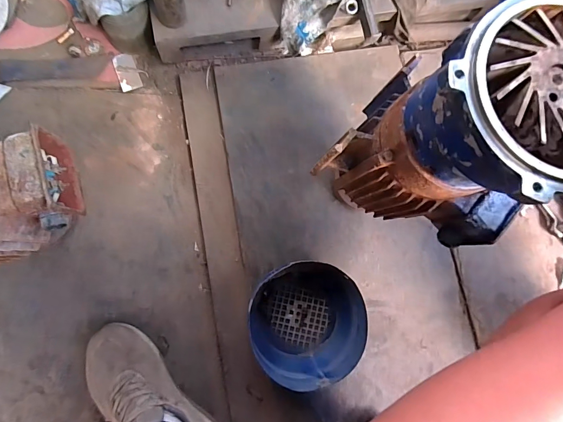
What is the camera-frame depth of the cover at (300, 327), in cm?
60.8
